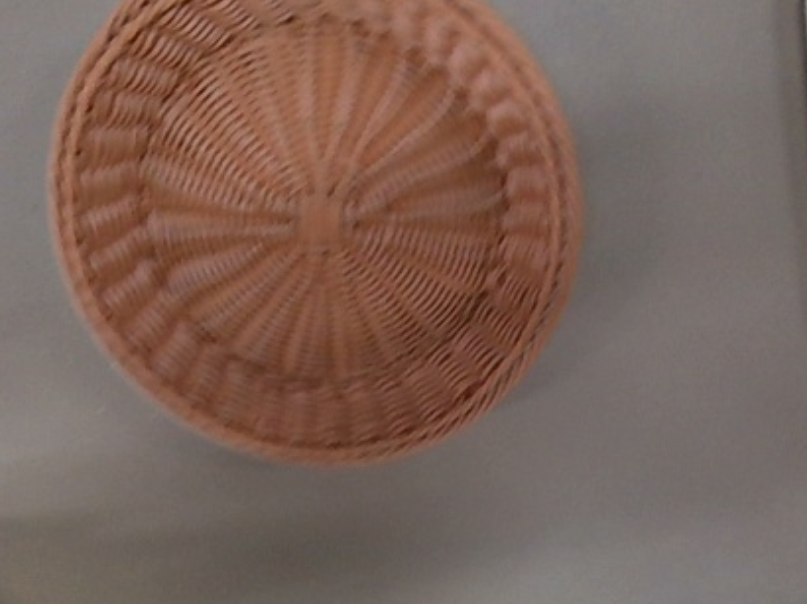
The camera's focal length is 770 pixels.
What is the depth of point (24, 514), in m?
0.56
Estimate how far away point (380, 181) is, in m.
0.45
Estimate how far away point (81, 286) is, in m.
0.43
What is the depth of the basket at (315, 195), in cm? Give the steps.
True size: about 28.7 cm
Opposite edges: (52, 199), (579, 199)
Size in pixels = 579 - 52 = 527 px
Distance from the camera = focal length * true size / size in pixels = 770 * 28.7 / 527 = 41.9 cm
